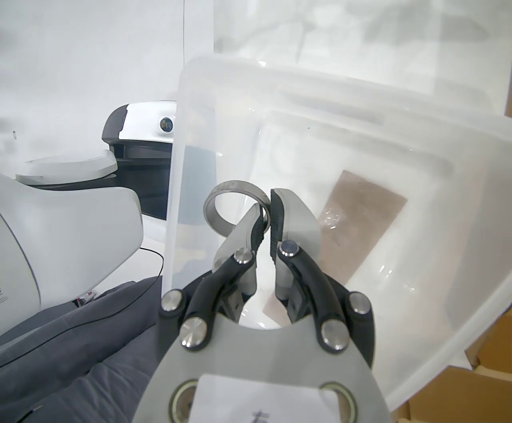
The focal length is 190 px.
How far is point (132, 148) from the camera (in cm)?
81.9
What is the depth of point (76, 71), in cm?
132.8
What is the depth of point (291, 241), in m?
0.09
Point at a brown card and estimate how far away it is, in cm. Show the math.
Pixel: (360, 225)
Opposite edges: (323, 207), (376, 243)
Size in the image = sqrt((376 - 323)^2 + (243 - 207)^2) = 64 px
True size ≈ 6.0 cm
Depth = focal length * true size / size in the image = 190 * 6.0 / 64 = 17.8 cm
